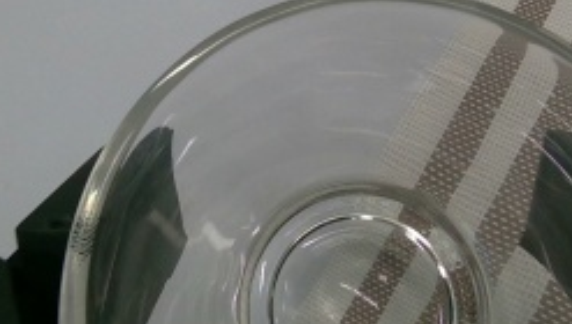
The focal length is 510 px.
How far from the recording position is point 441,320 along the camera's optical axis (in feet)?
0.410

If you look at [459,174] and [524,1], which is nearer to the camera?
[459,174]

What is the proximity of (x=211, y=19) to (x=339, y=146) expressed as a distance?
7.4cm

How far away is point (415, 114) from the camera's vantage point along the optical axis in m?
0.157

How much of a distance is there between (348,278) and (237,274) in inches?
1.16

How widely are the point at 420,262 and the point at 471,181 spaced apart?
2.9 centimetres

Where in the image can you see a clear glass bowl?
[404,232]

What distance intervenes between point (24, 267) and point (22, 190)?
4.47 inches

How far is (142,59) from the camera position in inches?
7.28

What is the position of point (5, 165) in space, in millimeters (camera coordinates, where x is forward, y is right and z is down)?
(176, -95, 1)

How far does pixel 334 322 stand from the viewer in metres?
0.129

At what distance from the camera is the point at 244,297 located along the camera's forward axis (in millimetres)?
134

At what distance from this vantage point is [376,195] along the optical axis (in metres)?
0.146

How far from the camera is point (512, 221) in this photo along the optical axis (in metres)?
0.133

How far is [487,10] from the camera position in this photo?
6.52 inches

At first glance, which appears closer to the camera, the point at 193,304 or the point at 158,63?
the point at 193,304

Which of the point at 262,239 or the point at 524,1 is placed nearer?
the point at 262,239

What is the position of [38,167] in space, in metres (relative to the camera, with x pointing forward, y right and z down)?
(0.174, -0.083, 0.002)
